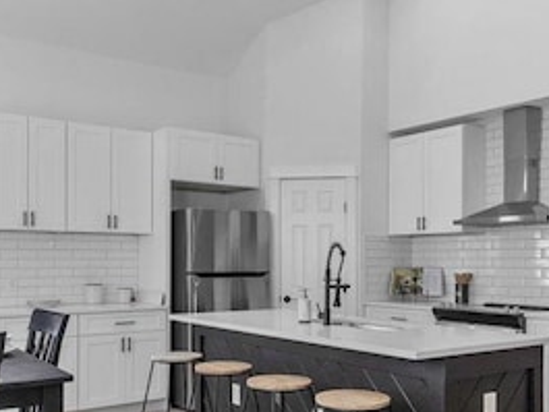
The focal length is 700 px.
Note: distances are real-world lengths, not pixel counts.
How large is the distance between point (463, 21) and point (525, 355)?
3.46 metres

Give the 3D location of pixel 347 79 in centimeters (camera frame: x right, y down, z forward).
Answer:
(66, -114, 643)

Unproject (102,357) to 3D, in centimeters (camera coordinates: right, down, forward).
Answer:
(-140, 124, 564)

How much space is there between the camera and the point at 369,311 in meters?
6.10

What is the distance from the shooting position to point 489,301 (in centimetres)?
597

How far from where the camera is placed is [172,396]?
6.11 m

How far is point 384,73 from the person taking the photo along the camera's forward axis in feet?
21.4

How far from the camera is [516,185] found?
5.53m

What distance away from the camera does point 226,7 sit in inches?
256

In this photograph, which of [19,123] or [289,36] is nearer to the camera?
[19,123]

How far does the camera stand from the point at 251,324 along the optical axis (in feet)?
13.4

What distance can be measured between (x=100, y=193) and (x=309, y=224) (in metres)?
1.87

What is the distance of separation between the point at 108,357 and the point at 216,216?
1501 mm

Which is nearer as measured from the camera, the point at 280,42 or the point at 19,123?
the point at 19,123

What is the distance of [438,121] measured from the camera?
610cm

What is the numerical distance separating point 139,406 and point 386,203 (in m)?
2.85

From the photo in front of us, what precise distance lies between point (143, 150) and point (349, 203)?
6.23 feet

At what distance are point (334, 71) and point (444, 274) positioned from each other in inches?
83.2

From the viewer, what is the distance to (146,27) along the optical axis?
637 cm

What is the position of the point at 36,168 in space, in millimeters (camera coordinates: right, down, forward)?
(-1948, -298, 5746)
